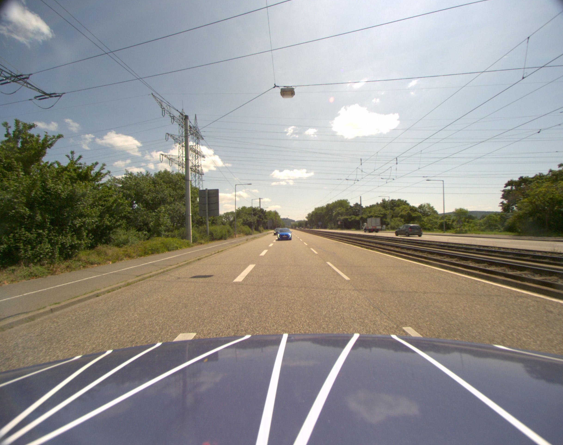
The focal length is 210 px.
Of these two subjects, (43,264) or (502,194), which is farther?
(502,194)

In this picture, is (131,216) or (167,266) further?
(131,216)

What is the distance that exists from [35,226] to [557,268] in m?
17.4

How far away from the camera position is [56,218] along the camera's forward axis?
7679mm

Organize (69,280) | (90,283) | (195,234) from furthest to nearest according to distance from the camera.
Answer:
1. (195,234)
2. (69,280)
3. (90,283)

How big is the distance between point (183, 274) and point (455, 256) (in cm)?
1234

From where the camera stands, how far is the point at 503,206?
29.8m

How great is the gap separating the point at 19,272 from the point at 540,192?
35.4m

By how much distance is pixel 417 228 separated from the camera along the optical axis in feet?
79.9

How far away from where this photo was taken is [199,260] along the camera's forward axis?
37.2ft

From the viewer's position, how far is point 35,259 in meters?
6.98

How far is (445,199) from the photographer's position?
3298 centimetres

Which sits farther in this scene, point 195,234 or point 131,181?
point 131,181

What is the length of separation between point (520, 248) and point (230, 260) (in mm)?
17057

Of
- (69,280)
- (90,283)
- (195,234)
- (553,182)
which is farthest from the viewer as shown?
(553,182)

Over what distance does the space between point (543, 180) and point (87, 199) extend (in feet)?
129

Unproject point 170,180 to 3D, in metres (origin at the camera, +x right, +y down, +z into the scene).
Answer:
(-14.32, -5.43, 27.72)

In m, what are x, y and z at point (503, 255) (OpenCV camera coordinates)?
(10.88, 1.60, 10.01)

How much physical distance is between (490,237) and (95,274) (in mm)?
32362

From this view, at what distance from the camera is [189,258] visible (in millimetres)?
11921

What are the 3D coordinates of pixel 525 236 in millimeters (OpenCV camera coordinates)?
(24202, 1421, 20304)

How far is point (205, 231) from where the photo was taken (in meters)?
23.6

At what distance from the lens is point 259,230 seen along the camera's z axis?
6258 centimetres
